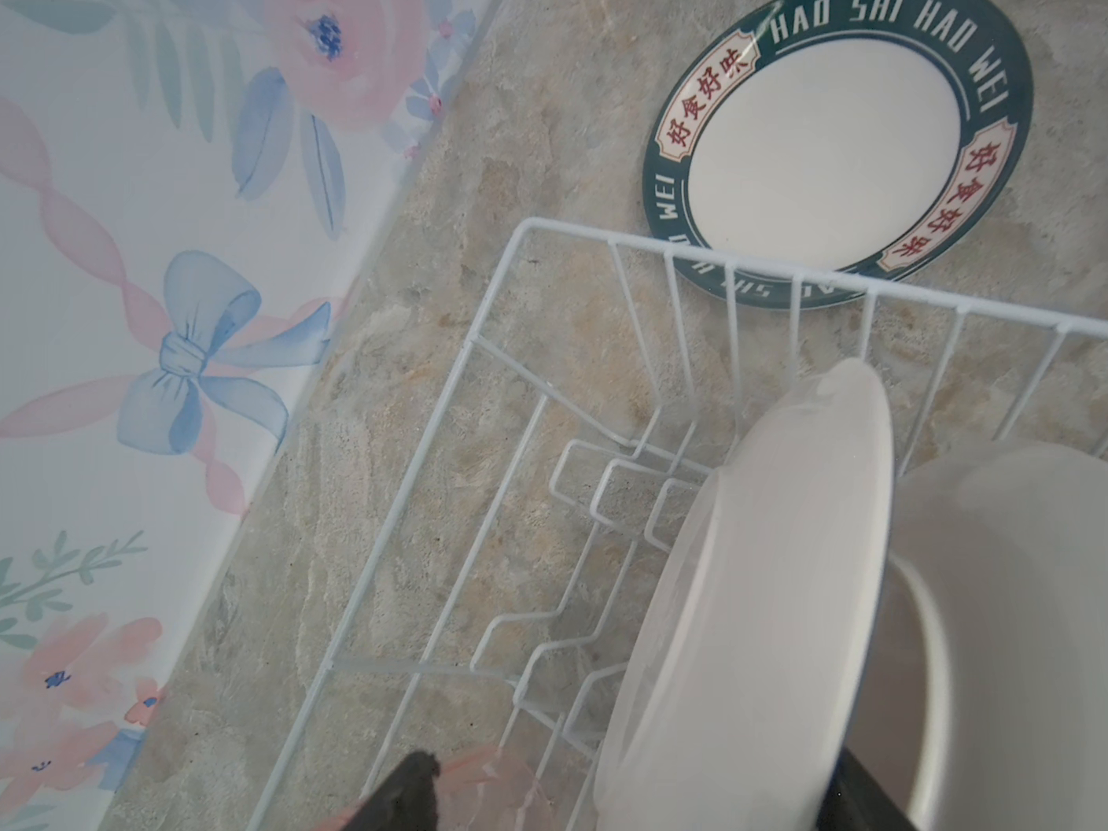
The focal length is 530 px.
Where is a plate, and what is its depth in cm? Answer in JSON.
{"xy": [839, 138], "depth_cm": 30.2}
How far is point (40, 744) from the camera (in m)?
0.392
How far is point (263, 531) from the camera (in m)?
0.424
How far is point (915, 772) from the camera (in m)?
0.111
